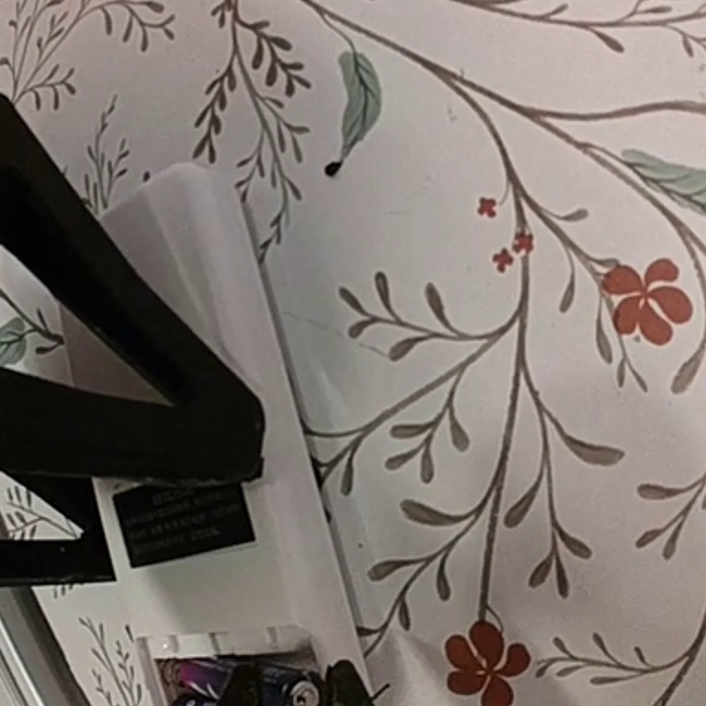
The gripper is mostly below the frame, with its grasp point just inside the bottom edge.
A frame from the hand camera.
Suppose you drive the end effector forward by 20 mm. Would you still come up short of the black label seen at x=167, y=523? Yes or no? Yes.
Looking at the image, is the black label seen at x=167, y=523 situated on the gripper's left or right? Left.
